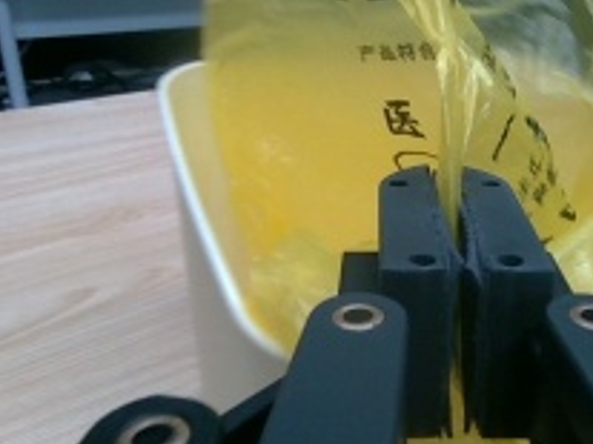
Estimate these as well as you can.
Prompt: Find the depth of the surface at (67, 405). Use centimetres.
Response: 28.0 cm.

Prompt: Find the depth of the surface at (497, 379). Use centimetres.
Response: 8.0 cm.

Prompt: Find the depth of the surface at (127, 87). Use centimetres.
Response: 205.0 cm.

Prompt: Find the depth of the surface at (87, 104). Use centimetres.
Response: 52.3 cm.

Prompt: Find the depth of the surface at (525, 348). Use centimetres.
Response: 7.8 cm.

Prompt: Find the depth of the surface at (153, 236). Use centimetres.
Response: 37.9 cm.

